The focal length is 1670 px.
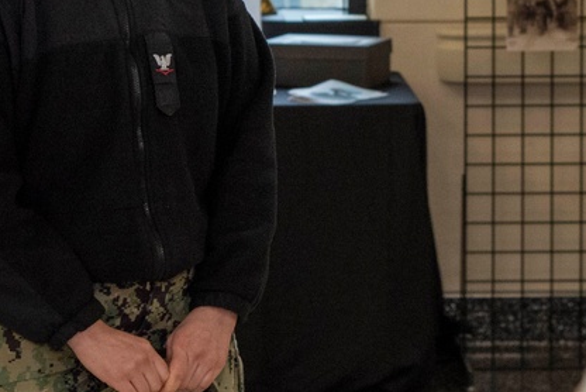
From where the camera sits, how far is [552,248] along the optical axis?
489cm

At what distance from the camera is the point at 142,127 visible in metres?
2.01

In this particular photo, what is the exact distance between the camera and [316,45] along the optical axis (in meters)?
4.48

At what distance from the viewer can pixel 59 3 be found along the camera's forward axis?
199 cm

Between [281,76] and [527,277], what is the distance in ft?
3.30

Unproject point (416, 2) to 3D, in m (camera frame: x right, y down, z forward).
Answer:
(0.36, -0.57, 4.87)

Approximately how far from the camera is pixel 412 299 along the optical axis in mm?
4348

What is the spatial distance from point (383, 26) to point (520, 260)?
2.62ft

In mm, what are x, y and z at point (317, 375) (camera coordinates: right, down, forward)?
(64, 466, 4364)

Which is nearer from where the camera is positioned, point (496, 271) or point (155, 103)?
point (155, 103)

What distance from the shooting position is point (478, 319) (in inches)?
196

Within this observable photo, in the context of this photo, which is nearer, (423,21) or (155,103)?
(155,103)

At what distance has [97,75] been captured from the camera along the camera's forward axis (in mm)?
1984

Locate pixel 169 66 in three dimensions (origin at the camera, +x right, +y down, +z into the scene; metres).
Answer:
(-0.15, -0.16, 2.02)

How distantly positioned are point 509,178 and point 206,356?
9.64 ft

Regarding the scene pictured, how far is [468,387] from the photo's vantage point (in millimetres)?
4578

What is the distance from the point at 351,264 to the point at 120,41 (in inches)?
92.5

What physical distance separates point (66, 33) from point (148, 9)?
0.11 m

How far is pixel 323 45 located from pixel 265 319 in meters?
0.75

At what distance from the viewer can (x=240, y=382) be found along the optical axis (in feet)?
7.39

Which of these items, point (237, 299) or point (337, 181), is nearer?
point (237, 299)
